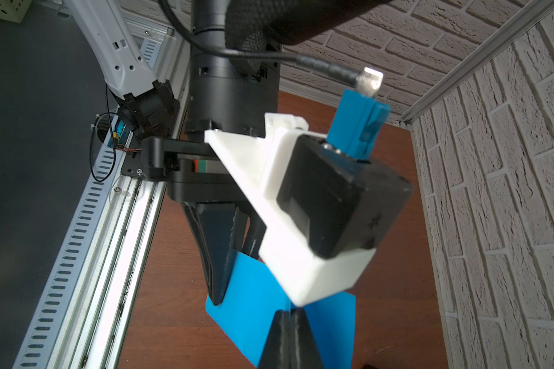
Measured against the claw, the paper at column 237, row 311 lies left.
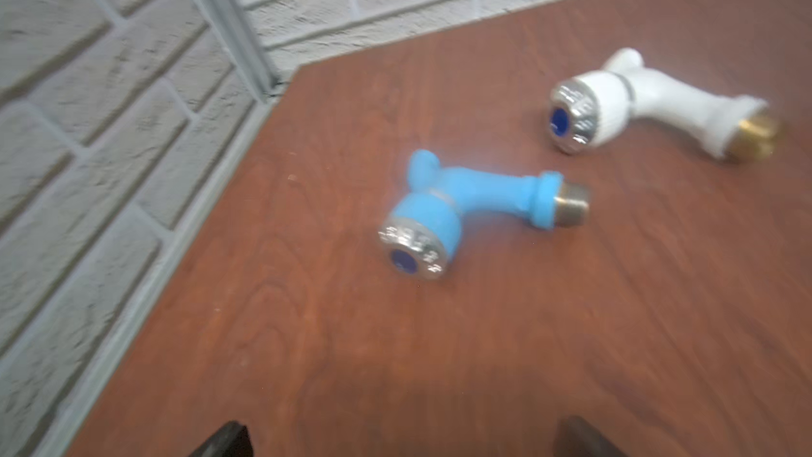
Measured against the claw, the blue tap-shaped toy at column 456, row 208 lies right.
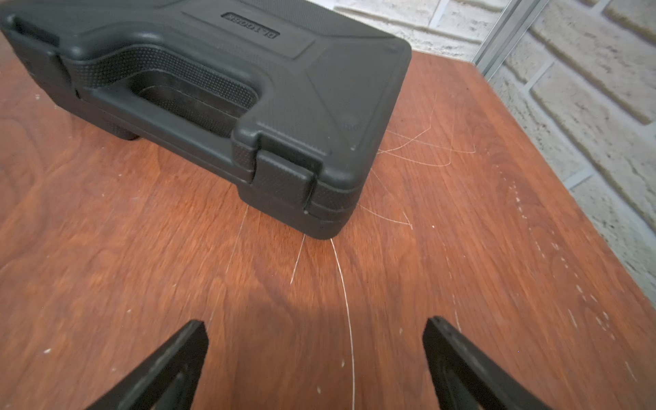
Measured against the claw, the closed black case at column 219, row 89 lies left.
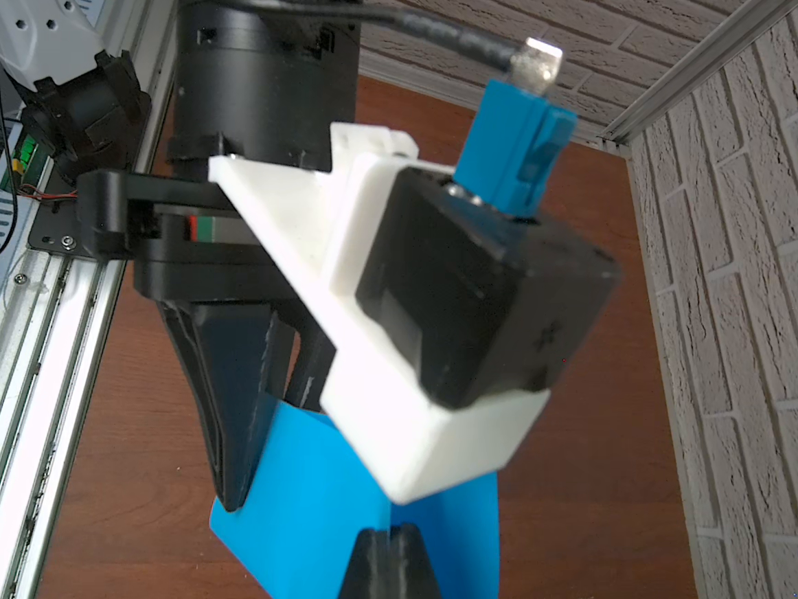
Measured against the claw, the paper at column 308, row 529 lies left.
